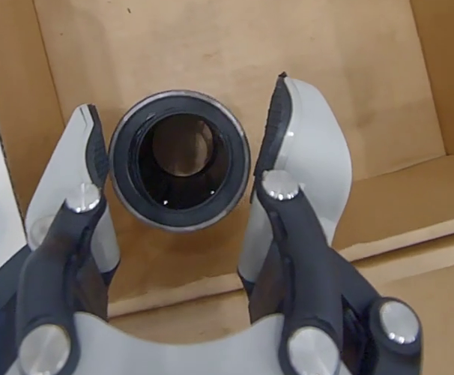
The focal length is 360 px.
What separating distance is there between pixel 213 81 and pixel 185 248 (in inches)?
3.39

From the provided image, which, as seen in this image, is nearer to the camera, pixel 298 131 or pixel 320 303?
pixel 320 303

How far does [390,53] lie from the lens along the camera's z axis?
19.2 cm

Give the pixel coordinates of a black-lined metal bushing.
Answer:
(179, 167)

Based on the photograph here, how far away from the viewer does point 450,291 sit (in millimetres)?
229

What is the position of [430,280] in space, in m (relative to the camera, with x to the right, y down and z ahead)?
(0.116, 0.053, 0.226)

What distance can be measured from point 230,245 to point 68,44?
0.440ft

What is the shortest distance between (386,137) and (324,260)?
14.6 centimetres

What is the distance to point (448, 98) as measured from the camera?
18.8 centimetres

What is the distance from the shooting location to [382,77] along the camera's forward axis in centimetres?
19.4

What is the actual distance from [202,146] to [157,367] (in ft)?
0.457

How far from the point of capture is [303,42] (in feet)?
0.613

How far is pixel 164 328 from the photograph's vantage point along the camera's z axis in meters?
0.147

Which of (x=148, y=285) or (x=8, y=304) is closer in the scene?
(x=8, y=304)

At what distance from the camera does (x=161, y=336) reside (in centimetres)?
14.7

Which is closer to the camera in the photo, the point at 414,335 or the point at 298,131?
the point at 414,335

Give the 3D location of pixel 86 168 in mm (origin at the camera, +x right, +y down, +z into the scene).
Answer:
(-40, -5, 99)

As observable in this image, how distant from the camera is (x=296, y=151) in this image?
0.103m
